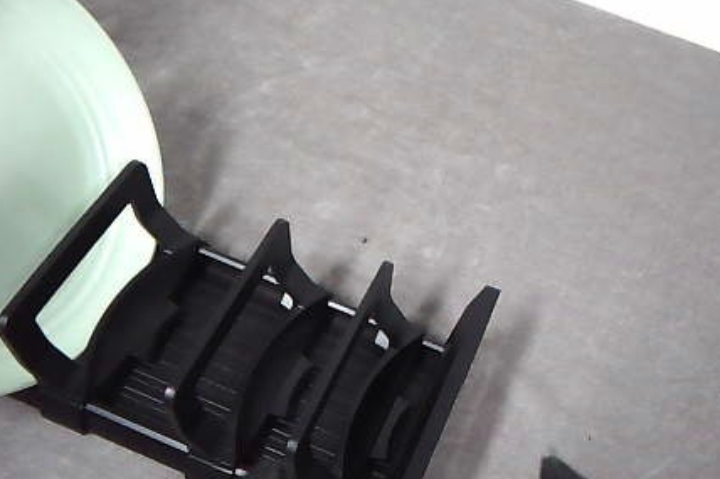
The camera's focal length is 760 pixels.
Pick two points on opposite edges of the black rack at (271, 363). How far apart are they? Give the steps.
True span ≈ 18.5 cm
Edges: (41, 264), (441, 429)
Apparent span = √((441 - 41)² + (429 - 264)²) = 433 px
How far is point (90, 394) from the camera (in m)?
0.357
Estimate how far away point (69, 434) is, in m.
0.369
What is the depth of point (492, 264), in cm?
45.2
